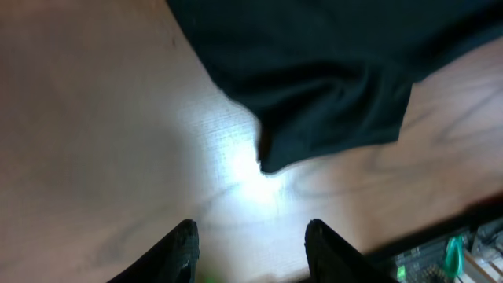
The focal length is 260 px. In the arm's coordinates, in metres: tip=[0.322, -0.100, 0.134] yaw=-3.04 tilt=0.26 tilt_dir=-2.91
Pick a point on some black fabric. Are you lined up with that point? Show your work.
Black fabric: pixel (318, 61)
Going straight down, the gripper lands at: (210, 113)
Offset right in the image ≈ 0.097 m
Offset up in the image ≈ 0.042 m
Image right, in the arm's axes = (cos(yaw), sin(yaw)) = (cos(-3.04), sin(-3.04)) = (-0.995, -0.101)
Image up, in the arm's axes = (-sin(yaw), cos(yaw)) = (0.101, -0.995)
Move = offset right × image right + offset up × image up = 0.097 × (-0.995, -0.101) + 0.042 × (0.101, -0.995) = (-0.092, -0.052) m
New position = tip + move = (0.322, -0.100) + (-0.092, -0.052) = (0.230, -0.152) m
Distance to move = √((-0.092)² + (-0.052)²) = 0.106 m
Lined up (within 0.02 m)? 0.106 ≥ 0.02, so no
